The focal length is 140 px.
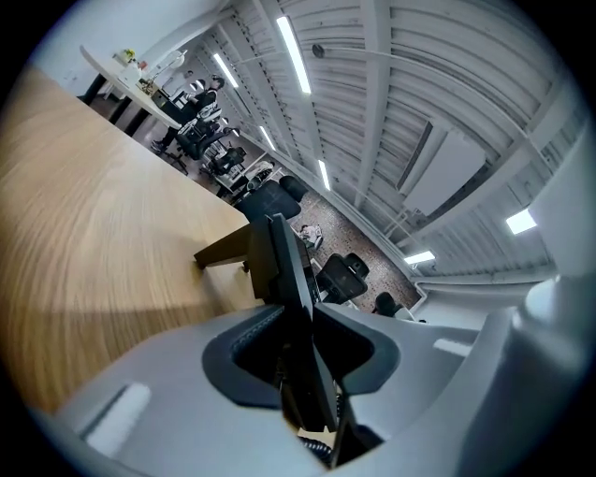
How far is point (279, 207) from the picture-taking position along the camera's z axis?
1.23 meters

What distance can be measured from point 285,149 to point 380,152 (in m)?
3.61

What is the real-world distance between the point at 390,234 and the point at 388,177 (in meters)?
1.71

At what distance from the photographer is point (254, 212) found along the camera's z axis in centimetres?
122.9

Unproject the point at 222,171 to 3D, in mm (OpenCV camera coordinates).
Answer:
(-1824, -1614, 2982)

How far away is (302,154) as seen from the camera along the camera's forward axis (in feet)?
14.93

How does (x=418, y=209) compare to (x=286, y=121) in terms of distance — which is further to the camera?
(x=286, y=121)

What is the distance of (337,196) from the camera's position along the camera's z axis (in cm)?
446.9

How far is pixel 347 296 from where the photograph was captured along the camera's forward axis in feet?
4.57

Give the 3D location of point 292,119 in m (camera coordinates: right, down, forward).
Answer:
(-0.158, -3.445, 3.359)

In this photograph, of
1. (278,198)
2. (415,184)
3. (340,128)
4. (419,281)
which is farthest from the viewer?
(419,281)

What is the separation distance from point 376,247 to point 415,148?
128.55 inches

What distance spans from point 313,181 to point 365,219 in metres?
2.19

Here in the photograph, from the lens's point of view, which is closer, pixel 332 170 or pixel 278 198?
pixel 278 198

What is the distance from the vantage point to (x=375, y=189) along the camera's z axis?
307.8cm

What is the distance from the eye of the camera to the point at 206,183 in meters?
3.06

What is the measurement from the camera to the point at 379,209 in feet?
11.36

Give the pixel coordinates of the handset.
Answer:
(279, 261)
